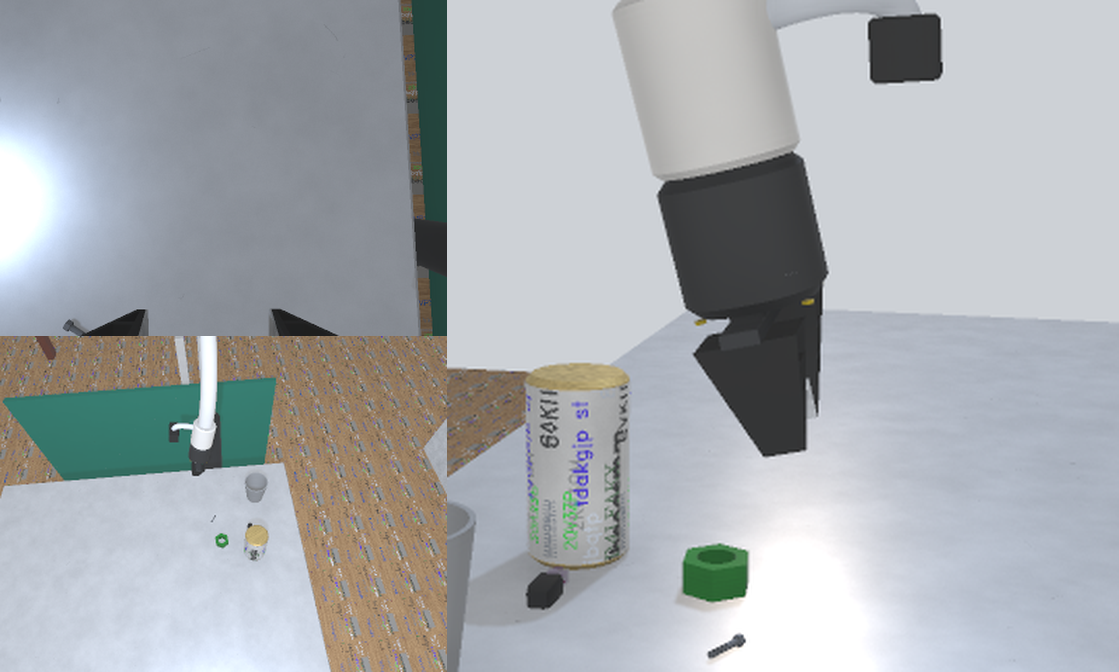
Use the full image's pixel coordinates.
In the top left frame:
Find the distance between the bolt located at (x=72, y=327) and the camera. Roughly is fine.
It's roughly 29cm from the lens.
Find the distance between the spot at (x=341, y=277) and the camera. Roughly is fine.
It's roughly 28cm from the lens.
Find the distance between the spot at (x=374, y=172) and the camera. Roughly is fine.
It's roughly 29cm from the lens.
Find the distance between the spot at (x=0, y=78) and the camera. Roughly is fine.
It's roughly 31cm from the lens.
